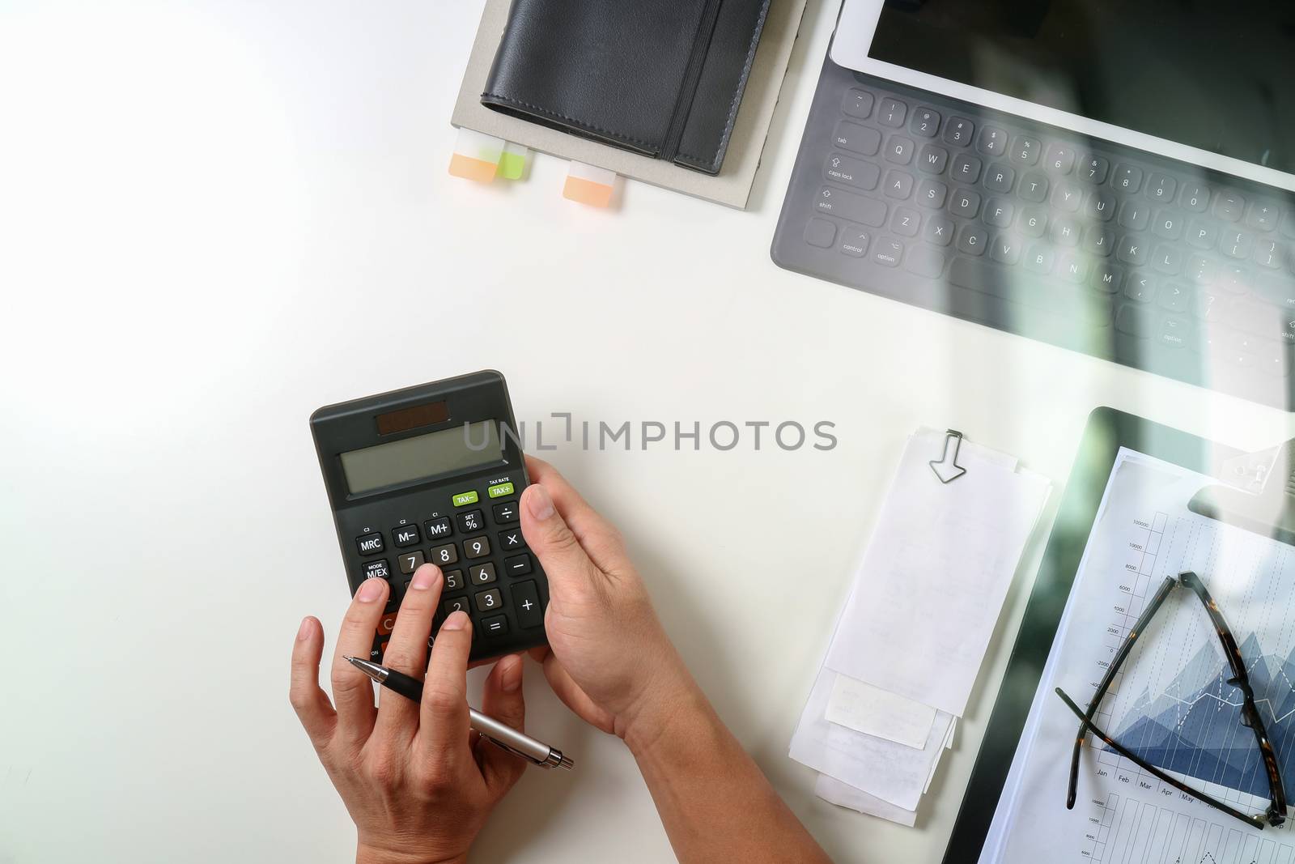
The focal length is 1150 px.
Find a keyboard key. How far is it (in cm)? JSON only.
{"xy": [851, 206], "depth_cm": 63.6}
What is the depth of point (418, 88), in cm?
65.4
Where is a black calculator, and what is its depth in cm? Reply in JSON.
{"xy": [435, 503], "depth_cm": 61.2}
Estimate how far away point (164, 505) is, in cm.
64.5
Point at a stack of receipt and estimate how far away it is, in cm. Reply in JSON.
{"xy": [916, 627], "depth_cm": 62.3}
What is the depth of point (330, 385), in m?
0.646
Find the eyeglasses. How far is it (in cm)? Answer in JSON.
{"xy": [1236, 683], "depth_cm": 60.9}
